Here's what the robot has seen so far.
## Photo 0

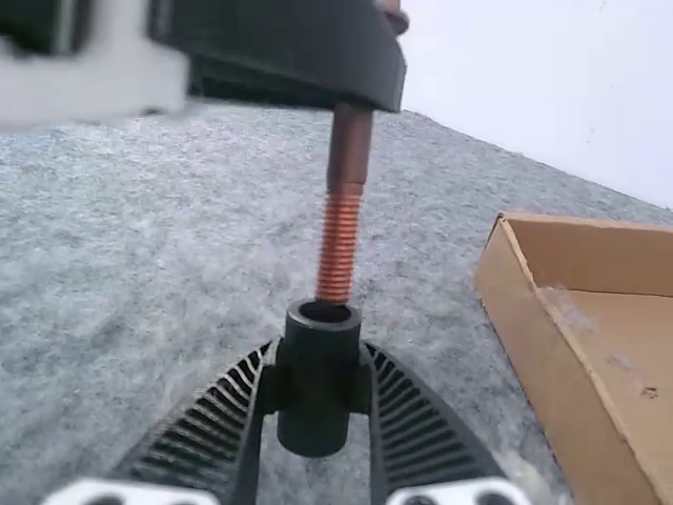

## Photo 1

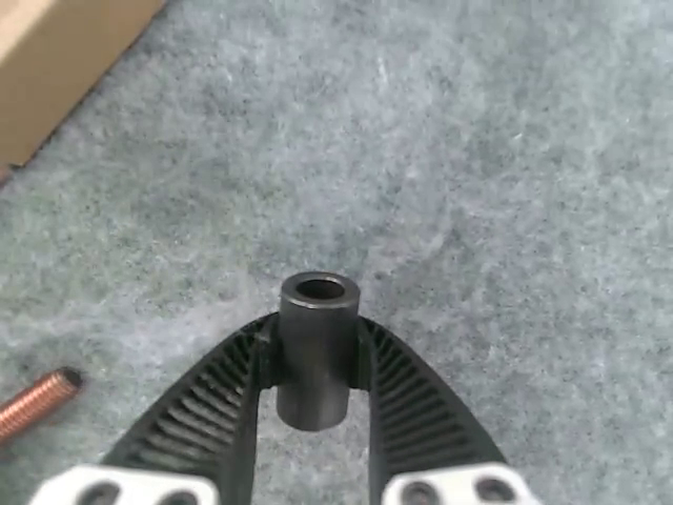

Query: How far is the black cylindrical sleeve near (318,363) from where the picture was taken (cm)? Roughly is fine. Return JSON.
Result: {"value_cm": 11}
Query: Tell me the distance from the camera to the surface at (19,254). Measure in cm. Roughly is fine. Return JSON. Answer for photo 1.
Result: {"value_cm": 14}
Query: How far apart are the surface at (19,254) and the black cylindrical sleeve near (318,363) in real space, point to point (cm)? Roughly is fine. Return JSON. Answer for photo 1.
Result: {"value_cm": 10}
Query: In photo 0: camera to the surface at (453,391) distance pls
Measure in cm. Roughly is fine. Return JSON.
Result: {"value_cm": 18}
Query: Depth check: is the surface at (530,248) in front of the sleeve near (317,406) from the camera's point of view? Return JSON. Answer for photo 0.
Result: {"value": false}
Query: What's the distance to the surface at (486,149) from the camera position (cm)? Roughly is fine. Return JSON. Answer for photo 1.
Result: {"value_cm": 15}
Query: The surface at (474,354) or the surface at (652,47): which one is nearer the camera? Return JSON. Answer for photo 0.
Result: {"value": "surface at (474,354)"}
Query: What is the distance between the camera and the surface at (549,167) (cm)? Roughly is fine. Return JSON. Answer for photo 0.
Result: {"value_cm": 39}
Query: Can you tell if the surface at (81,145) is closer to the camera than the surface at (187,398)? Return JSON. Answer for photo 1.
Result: {"value": false}
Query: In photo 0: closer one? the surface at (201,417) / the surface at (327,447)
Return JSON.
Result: {"value": "surface at (201,417)"}
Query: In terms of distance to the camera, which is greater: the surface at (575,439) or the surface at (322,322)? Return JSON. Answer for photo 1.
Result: {"value": "surface at (575,439)"}
